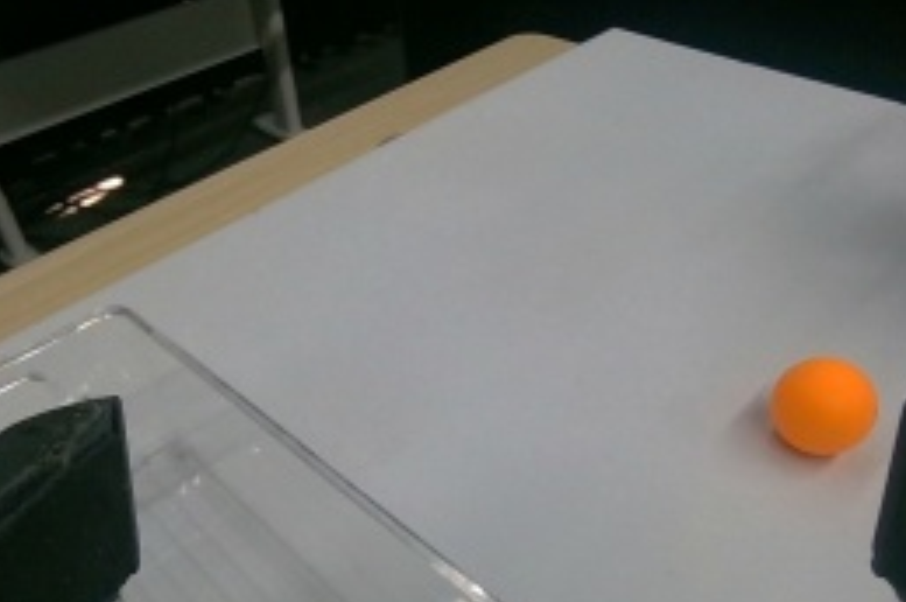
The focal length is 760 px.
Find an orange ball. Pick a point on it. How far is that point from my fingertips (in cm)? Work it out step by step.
Where the fingertips would meet: at (502, 425), depth ≈ 11.4 cm
Orange ball: at (827, 404), depth ≈ 30.2 cm
Ahead = object depth − fingertip depth = 30.2 − 11.4 = 18.8 cm
Right of the fingertips ≈ 14.6 cm
Down from the fingertips ≈ 0.4 cm
Total distance = √(ahead² + right² + down²) = √(18.8² + 14.6² + 0.4²) = 23.8 cm
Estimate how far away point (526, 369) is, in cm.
37.4
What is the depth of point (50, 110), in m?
1.628
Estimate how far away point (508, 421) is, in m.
0.349
